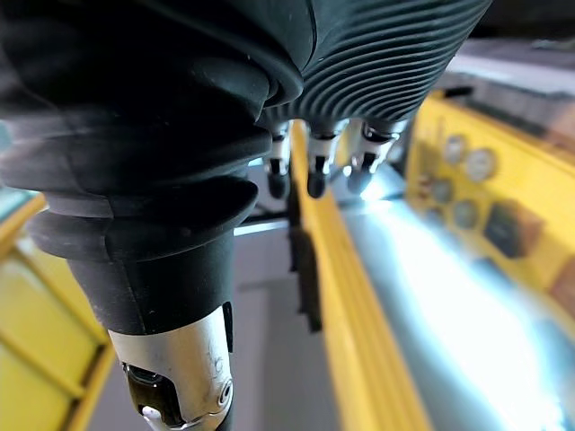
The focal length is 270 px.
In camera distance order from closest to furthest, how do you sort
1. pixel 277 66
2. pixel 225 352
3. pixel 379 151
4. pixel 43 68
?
1. pixel 43 68
2. pixel 277 66
3. pixel 225 352
4. pixel 379 151

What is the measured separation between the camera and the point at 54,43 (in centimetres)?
3.8

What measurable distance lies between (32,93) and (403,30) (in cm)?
8.2

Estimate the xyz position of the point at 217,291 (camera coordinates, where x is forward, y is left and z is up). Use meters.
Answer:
(0.075, 0.017, -0.018)

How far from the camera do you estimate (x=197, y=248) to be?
64mm

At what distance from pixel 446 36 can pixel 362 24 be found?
0.086 ft

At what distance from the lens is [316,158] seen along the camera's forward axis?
181mm

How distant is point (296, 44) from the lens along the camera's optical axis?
60mm

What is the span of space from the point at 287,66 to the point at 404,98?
0.199 ft

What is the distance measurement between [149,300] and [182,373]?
0.03 metres

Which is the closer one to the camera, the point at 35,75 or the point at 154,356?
the point at 35,75

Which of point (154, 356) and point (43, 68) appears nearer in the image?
point (43, 68)

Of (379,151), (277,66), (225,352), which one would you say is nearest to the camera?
(277,66)

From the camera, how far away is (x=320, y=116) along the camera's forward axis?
111 mm

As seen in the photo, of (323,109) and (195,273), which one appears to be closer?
(195,273)

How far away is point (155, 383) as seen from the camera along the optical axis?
78 millimetres

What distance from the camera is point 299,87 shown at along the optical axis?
0.241ft

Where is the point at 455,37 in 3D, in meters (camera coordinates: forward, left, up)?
(0.074, -0.048, 0.052)

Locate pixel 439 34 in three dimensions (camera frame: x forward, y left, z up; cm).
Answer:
(7.2, -4.3, 5.2)

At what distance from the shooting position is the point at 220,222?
62 mm

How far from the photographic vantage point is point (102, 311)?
6.8 centimetres

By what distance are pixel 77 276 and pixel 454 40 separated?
4.58 inches

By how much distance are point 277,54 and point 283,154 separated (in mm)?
113
